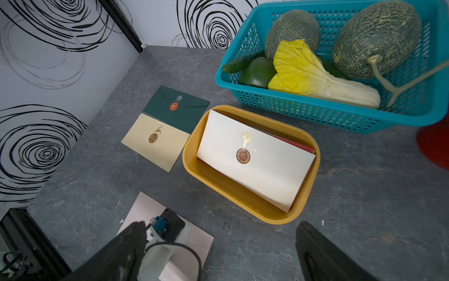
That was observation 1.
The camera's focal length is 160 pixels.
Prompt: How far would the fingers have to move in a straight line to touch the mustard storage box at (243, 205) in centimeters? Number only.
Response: 17.7

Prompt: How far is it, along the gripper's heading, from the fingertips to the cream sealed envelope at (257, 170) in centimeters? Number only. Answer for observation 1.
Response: 18.2

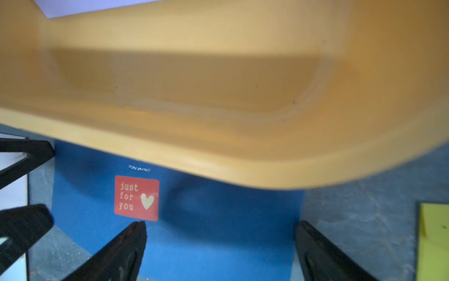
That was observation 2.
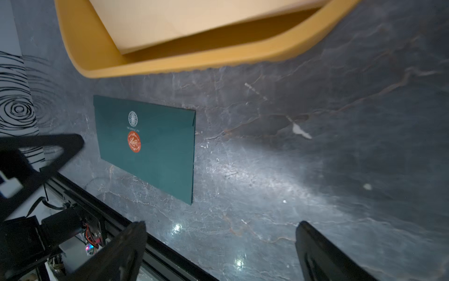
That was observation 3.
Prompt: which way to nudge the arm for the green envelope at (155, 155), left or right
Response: left

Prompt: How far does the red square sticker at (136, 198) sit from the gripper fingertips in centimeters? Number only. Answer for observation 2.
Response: 7.6

